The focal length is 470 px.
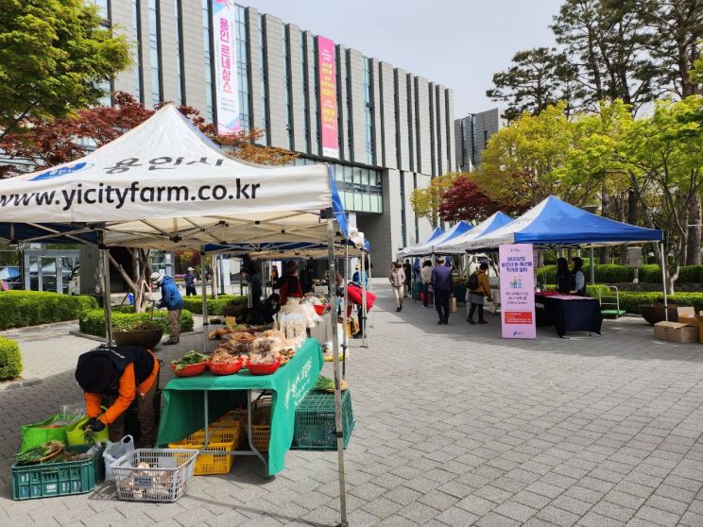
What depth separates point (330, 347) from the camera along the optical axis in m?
9.76

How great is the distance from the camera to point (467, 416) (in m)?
5.56

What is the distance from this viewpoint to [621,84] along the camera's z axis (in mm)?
22465

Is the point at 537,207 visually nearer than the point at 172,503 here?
No

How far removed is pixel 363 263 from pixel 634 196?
19314 millimetres

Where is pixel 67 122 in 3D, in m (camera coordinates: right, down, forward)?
(-8.18, -4.07, 13.50)

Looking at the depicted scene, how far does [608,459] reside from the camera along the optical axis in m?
4.28

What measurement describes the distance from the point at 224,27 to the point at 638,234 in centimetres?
3423

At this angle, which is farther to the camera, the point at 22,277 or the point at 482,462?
the point at 22,277

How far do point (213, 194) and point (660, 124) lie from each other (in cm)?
1231

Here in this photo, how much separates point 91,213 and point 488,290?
1149 cm

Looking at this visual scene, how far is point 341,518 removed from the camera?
331 cm

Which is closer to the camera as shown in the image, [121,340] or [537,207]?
[121,340]

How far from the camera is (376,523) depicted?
3303 mm

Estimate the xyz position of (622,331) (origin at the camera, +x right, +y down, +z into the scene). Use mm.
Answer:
(6570, 1662, 11389)

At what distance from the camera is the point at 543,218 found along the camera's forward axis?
37.5 feet

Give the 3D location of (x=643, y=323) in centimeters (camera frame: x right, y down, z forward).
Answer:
(786, 161, 1262)

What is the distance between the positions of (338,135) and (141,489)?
4225cm

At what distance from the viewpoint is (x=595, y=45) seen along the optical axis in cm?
2312

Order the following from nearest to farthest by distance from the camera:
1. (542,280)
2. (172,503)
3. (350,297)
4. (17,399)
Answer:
1. (172,503)
2. (17,399)
3. (350,297)
4. (542,280)

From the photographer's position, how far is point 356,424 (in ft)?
17.7

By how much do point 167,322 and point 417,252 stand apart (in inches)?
449

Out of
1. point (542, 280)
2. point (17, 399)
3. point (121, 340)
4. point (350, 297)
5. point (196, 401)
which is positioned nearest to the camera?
point (196, 401)
